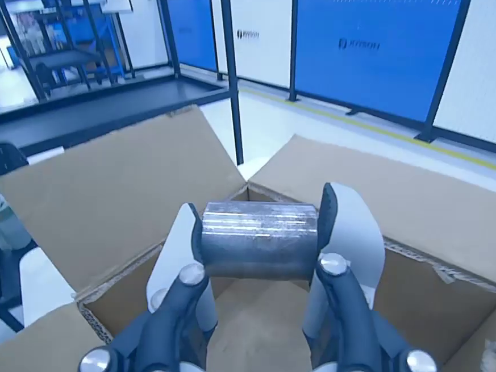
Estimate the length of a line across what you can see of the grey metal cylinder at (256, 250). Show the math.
Real size ~ 3.3 cm
Edges: (255, 278), (258, 201)
Apparent size = sqrt((258 - 255)**2 + (278 - 201)**2) = 77 px
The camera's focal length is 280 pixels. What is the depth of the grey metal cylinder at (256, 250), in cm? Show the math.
Depth = focal length * real size / apparent size = 280 * 3.3 / 77 = 12.0 cm
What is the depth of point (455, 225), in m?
0.279
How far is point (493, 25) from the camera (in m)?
1.652
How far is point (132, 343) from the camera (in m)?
0.077
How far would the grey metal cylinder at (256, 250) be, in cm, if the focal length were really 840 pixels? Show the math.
Depth = focal length * real size / apparent size = 840 * 3.3 / 77 = 36.0 cm
